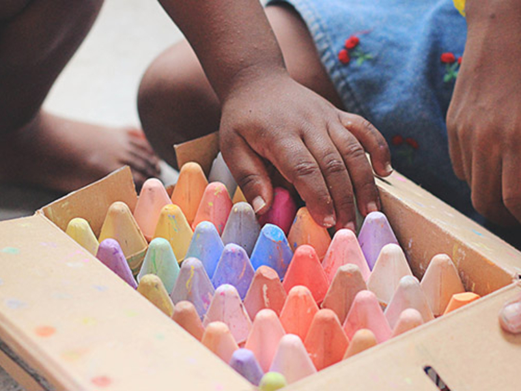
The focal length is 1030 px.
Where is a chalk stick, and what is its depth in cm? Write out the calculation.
Location: (189, 189)
Edge pixels: (188, 223), (193, 161)
Apparent span = √((193 - 188)² + (223 - 161)²) = 62 px
Physical span ≈ 3.9 cm
Depth = focal length × physical span / apparent span = 1030 × 3.9 / 62 = 64.8 cm
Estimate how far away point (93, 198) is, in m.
0.633
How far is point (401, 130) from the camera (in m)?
0.767
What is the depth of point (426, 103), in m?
0.758
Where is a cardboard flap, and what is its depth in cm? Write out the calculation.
Location: (94, 200)
Edge pixels: (48, 218), (133, 183)
Apparent span = √((133 - 48)² + (218 - 183)²) = 92 px
Physical span ≈ 5.7 cm
Depth = focal length × physical span / apparent span = 1030 × 5.7 / 92 = 63.8 cm
